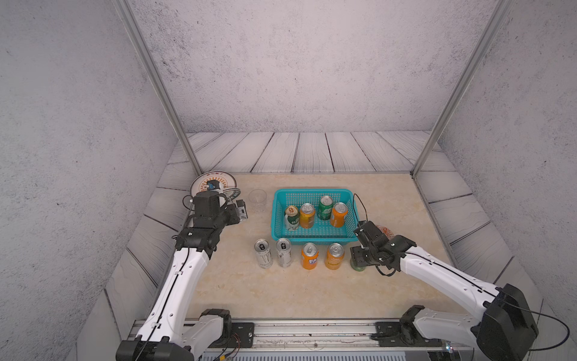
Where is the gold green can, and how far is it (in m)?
(291, 225), 0.962 m
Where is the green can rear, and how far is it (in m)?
(325, 206), 0.964 m
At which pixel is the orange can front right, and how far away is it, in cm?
(334, 254), 82.2 cm
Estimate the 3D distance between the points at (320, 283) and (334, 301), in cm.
7.6
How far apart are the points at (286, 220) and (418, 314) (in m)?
0.535
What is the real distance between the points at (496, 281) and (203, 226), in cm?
96.8
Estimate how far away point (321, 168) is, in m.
1.251
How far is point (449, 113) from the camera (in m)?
0.974
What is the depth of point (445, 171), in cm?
103.4
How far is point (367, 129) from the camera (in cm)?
106.8
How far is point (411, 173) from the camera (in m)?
1.255
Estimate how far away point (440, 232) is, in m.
1.051
